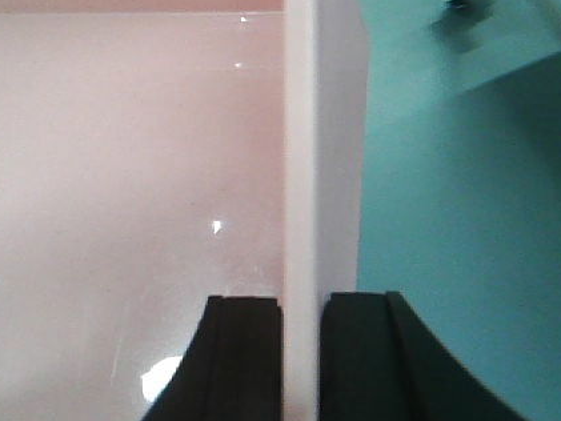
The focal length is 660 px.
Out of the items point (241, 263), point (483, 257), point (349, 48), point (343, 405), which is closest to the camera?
point (343, 405)

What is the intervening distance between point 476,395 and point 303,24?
0.221ft

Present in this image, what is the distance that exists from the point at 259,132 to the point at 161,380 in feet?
0.273

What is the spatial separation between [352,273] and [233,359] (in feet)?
0.206

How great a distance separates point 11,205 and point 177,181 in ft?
0.195

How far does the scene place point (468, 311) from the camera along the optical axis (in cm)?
107.8

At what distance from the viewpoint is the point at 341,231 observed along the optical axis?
0.489 feet

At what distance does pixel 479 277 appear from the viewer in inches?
43.14

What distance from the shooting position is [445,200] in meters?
1.166

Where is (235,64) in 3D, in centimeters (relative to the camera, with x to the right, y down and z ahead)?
(-1.5, -4.8, 21.3)

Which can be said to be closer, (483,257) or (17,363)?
(17,363)

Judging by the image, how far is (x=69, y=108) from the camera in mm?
220

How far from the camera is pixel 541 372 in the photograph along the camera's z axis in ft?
3.517

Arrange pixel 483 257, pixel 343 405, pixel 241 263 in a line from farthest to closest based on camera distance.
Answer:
pixel 483 257 > pixel 241 263 > pixel 343 405

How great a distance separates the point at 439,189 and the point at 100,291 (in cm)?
102.7

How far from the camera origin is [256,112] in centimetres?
21.3

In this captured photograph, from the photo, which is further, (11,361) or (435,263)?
(435,263)

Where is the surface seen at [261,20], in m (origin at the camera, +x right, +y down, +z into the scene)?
(-0.006, -0.063, 0.217)

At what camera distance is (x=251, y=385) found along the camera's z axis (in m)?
0.089

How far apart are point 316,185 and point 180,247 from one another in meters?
0.102

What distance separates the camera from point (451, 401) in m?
0.084

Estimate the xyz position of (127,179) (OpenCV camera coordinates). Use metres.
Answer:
(-0.049, -0.010, 0.213)

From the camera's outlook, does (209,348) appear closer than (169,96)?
Yes
